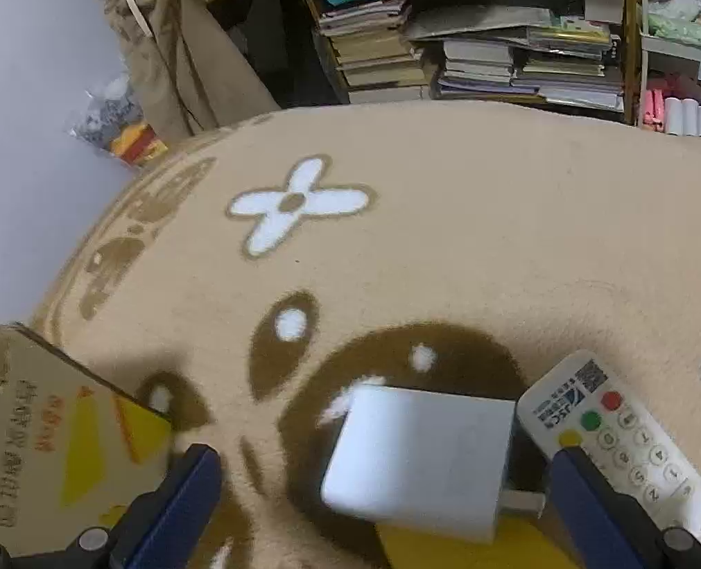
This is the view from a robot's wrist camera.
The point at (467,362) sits 179 mm from the camera.
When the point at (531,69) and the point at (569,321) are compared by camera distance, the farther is the point at (531,69).
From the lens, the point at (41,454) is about 123 mm away.
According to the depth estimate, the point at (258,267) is 257 mm from the camera.
